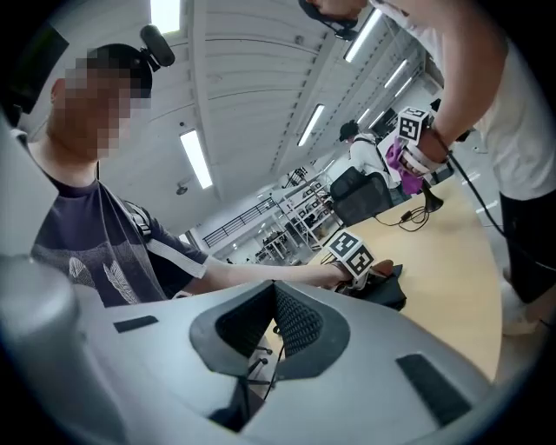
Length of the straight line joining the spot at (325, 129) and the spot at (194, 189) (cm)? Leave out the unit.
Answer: 418
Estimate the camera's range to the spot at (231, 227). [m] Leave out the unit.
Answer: 3.79
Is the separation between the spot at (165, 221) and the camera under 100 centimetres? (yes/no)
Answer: No.
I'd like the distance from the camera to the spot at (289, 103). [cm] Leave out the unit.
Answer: 206
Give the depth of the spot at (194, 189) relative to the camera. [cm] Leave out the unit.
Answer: 249
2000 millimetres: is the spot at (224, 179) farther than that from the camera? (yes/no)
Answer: Yes.
